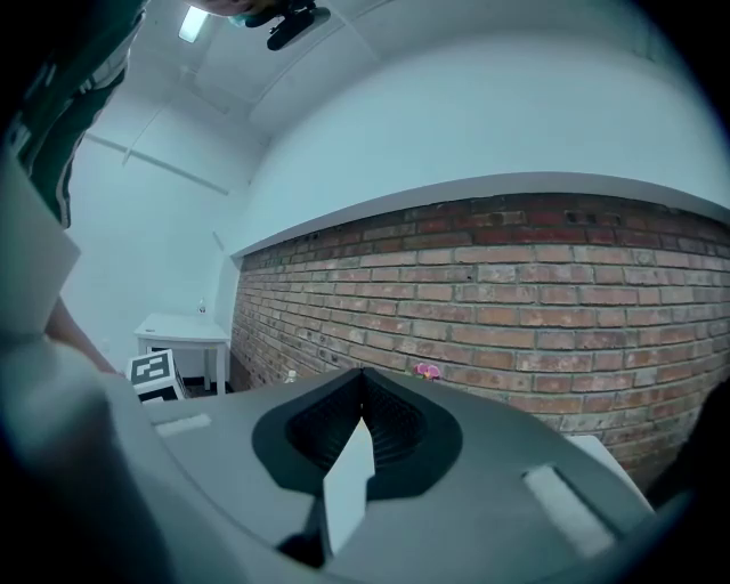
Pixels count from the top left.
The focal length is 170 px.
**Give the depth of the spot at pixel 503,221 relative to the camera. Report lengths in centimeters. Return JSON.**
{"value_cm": 42.3}

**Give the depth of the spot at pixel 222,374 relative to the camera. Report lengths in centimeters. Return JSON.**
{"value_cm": 89.2}

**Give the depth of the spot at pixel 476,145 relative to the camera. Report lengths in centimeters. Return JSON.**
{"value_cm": 36.4}

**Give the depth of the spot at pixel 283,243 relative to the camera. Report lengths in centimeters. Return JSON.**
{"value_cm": 110.9}

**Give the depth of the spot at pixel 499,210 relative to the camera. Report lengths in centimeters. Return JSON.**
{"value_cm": 43.3}

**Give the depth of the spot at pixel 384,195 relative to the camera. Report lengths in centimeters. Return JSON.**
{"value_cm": 51.5}

